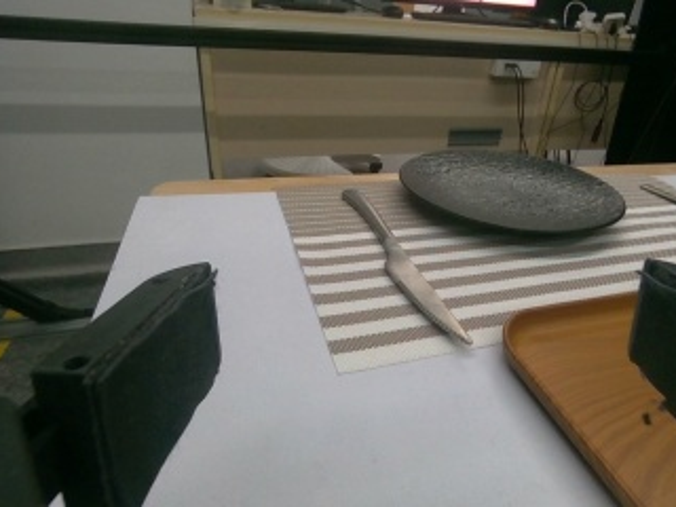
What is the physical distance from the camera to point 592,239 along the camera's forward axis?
37.1cm

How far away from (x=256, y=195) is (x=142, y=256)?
0.131 metres

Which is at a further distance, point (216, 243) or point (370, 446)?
point (216, 243)

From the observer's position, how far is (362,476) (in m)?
0.181

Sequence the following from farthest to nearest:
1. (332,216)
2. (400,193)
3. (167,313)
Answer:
(400,193) > (332,216) > (167,313)

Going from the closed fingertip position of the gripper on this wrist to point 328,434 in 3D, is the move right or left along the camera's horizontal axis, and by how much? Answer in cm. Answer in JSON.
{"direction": "left", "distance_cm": 2.3}

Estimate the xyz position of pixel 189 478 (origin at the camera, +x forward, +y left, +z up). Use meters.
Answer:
(0.181, 0.057, -0.087)

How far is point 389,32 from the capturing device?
51.88 inches

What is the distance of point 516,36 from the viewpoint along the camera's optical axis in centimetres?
140.7

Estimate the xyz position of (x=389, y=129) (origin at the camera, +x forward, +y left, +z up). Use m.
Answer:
(1.537, -0.177, 0.417)

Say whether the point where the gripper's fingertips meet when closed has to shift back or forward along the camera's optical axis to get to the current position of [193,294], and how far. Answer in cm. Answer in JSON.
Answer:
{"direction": "back", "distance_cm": 2.7}

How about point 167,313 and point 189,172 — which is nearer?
point 167,313

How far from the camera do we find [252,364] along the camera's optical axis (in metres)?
0.236

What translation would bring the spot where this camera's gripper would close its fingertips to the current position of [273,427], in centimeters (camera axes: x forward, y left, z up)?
(9.0, 4.7, -6.8)

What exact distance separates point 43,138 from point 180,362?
1462 millimetres

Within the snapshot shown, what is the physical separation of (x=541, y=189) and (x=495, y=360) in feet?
0.870

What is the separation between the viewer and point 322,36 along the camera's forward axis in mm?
1044

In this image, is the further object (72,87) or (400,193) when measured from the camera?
(72,87)

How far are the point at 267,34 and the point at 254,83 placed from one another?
0.365 metres

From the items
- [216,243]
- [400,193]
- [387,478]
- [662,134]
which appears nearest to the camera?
[387,478]

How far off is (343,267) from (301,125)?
1222 mm

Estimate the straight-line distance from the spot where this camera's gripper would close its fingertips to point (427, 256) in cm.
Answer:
23.1

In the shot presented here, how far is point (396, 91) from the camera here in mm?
1471

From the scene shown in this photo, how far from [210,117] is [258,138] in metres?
0.153

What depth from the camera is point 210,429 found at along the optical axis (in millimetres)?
201

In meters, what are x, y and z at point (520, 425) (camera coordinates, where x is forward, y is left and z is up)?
(0.202, -0.083, -0.078)

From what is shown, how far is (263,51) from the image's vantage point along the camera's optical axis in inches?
52.47
